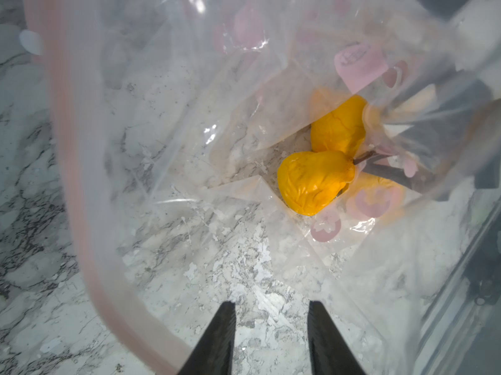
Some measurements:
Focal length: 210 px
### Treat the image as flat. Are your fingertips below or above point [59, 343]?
The fingertips appear above point [59, 343] in the image.

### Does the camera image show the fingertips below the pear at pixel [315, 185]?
Yes.

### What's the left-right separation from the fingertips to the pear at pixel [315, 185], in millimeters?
My estimate is 49 millimeters to the right.

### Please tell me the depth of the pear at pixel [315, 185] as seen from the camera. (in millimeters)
Somewhere near 213 millimeters.

